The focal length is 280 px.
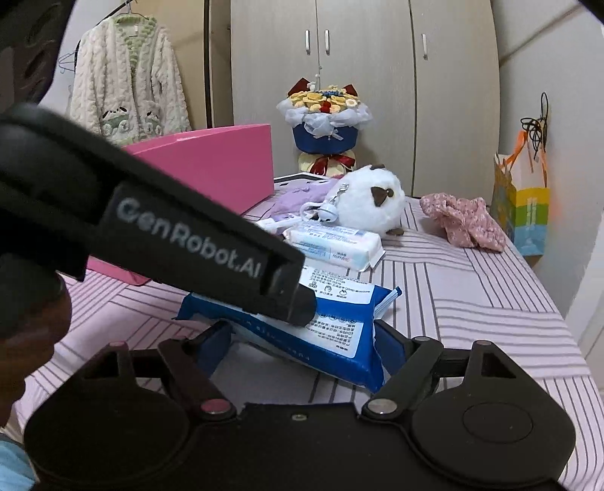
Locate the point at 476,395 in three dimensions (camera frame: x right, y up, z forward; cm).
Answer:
(4.2, -3.2, 5.2)

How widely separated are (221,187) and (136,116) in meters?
0.930

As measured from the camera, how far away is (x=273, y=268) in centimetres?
6.8

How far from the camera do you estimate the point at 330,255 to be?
0.248 m

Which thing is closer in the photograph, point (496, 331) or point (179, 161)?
point (496, 331)

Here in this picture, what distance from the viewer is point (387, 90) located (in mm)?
834

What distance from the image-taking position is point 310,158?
832mm

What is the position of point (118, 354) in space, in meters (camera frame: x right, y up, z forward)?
(-0.057, -0.029, 0.072)

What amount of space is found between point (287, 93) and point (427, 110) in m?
0.524

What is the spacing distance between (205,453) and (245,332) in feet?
0.337

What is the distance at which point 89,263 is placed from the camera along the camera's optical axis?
0.234 m

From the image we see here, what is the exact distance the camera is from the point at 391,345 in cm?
10.7

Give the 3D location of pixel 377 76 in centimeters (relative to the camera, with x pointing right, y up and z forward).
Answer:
(28.1, 66.0, 81.8)

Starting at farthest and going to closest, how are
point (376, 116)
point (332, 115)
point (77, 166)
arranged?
point (376, 116)
point (332, 115)
point (77, 166)

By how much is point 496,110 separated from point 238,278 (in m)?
1.166

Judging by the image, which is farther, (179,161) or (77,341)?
(179,161)

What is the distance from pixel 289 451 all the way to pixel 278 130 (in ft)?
3.601

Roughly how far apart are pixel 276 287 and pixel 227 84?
4.496ft

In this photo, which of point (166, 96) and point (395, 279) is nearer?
point (395, 279)

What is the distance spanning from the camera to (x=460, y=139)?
2.766 feet

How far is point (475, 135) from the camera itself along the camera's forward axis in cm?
81.6

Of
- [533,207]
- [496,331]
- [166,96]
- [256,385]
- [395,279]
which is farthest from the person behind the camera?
[166,96]

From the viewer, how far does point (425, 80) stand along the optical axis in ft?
2.547
